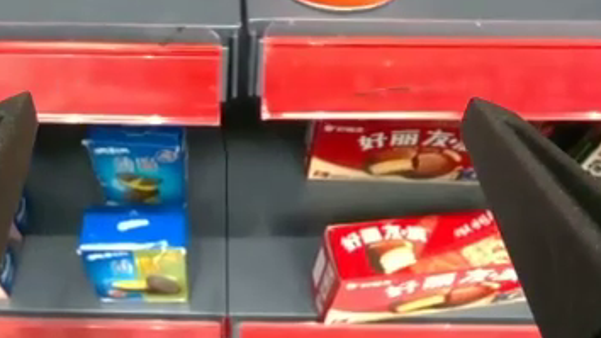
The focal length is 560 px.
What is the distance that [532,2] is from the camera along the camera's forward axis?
284mm

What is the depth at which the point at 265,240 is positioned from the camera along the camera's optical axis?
2.139 ft

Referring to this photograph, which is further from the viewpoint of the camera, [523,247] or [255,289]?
[255,289]

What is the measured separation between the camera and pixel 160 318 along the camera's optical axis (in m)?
0.588

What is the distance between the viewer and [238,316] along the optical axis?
601 millimetres

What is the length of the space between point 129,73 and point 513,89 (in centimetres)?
18.7

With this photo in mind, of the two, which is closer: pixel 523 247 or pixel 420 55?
pixel 523 247

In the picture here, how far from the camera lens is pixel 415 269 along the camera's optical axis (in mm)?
540

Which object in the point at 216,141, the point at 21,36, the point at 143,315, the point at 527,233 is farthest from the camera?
the point at 216,141

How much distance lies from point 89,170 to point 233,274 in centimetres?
22.1

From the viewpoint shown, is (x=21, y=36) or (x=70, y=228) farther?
(x=70, y=228)

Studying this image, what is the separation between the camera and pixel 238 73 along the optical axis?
0.885 feet

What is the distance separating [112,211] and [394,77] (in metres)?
0.333

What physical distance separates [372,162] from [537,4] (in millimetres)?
414

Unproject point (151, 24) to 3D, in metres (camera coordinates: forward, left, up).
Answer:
(0.252, 0.070, 0.068)

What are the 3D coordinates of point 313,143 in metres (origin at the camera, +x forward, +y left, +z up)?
(0.663, -0.013, 0.031)

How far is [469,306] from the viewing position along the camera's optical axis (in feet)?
2.035

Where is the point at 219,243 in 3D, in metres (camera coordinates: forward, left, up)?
(0.642, 0.094, -0.086)

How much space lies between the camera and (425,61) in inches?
10.74

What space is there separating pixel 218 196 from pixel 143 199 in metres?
0.101

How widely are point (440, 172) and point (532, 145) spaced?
615mm

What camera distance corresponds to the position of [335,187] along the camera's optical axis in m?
0.701

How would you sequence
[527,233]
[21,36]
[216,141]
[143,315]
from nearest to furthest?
[527,233] < [21,36] < [143,315] < [216,141]
